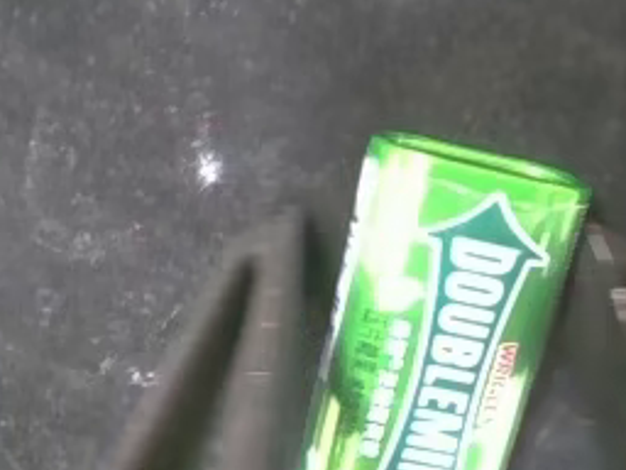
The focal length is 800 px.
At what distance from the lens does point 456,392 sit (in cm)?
11.0

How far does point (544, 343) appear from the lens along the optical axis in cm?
11.4

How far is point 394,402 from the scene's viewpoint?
4.39 inches

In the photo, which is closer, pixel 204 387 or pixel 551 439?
pixel 204 387

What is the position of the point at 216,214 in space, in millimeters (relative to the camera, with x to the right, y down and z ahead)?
(-15, -3, 125)

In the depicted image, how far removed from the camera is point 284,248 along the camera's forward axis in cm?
11.5

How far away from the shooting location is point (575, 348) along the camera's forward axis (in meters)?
0.122

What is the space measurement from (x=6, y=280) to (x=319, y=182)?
0.053 m

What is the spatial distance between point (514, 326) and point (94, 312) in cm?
6.7

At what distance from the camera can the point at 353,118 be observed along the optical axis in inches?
4.69

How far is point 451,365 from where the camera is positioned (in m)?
0.109

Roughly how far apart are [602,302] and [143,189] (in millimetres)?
70

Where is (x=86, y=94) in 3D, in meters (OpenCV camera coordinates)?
(-0.033, -0.021, 0.122)

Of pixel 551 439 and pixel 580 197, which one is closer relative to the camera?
pixel 580 197

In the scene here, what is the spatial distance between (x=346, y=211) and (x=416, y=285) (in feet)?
0.067

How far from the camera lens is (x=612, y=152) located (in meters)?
0.117
